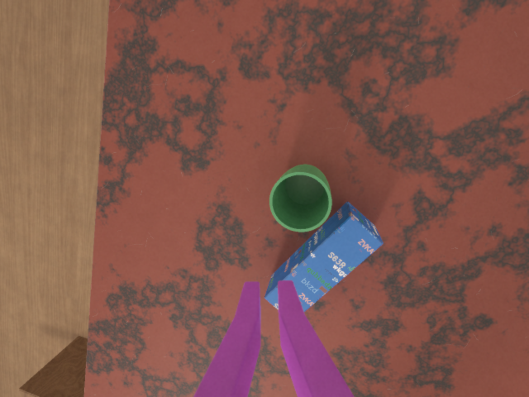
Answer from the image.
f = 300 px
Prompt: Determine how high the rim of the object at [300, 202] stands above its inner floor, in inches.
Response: About 2.0 inches

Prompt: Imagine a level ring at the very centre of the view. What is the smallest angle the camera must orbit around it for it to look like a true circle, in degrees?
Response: About 18°

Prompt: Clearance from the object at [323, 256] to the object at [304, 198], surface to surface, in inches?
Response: About 0.5 inches

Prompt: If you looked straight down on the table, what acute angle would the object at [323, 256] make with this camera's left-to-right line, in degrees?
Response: About 50°

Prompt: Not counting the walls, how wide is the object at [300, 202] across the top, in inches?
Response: About 1.4 inches

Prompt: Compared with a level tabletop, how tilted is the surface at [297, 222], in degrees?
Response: About 89°

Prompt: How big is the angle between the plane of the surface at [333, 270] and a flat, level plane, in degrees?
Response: About 0°

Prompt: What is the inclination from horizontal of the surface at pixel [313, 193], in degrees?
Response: About 0°

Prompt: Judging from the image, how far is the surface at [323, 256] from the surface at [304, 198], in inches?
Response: About 2.0 inches

